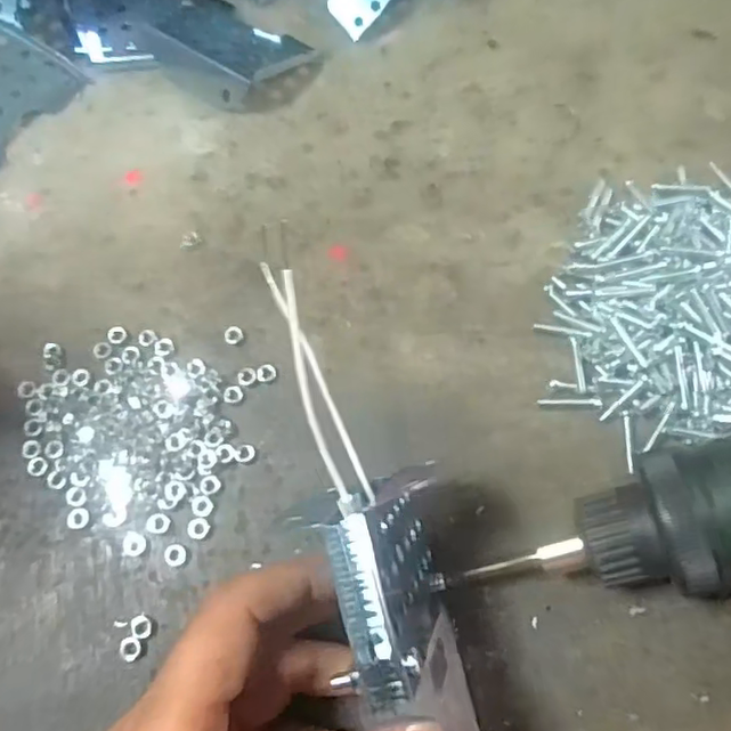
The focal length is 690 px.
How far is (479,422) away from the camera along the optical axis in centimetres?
25.3

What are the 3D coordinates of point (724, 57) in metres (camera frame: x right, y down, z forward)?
(0.160, -0.137, 0.302)

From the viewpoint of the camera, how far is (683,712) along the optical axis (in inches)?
8.71

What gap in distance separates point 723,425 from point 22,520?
249mm

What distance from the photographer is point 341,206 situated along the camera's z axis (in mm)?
284

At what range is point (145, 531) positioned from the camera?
0.798 feet

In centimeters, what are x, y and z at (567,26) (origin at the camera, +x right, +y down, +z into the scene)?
(9.1, -15.3, 30.6)

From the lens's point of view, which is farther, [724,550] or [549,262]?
[549,262]

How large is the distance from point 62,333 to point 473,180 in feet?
0.580

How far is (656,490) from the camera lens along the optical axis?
0.635 ft

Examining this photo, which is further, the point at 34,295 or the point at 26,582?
the point at 34,295

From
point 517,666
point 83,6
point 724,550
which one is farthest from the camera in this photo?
point 83,6

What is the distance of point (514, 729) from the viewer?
8.71 inches

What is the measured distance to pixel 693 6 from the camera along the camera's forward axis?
311mm

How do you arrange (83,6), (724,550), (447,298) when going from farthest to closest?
(83,6)
(447,298)
(724,550)

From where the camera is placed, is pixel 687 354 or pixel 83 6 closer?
pixel 687 354

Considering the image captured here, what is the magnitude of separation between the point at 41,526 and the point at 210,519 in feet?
0.196

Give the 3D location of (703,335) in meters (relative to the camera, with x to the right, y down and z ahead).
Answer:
(0.119, -0.011, 0.243)

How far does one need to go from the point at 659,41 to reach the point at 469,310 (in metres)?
0.158

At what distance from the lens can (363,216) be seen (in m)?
0.283

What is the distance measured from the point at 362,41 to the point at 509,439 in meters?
0.190

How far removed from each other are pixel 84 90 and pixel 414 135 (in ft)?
0.491

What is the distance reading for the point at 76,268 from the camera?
28.4cm
